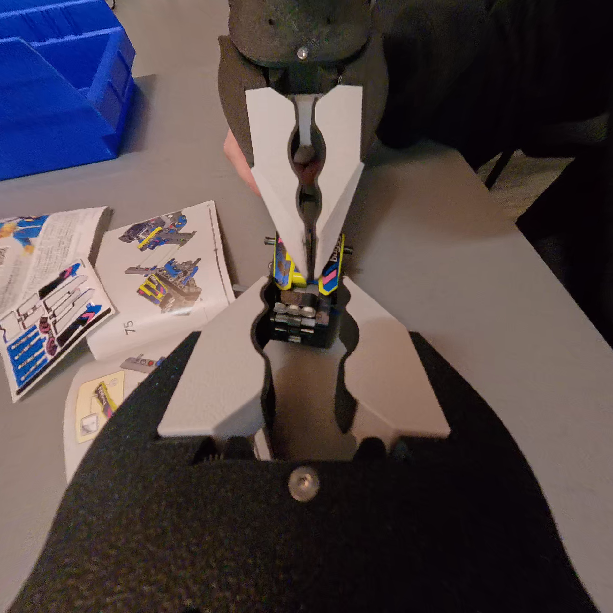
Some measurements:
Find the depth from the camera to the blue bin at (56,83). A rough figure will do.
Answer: 22 cm
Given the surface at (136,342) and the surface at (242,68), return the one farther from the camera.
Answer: the surface at (136,342)
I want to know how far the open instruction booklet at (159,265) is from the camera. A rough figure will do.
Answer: 20 cm
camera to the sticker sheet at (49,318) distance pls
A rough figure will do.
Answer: 19 cm
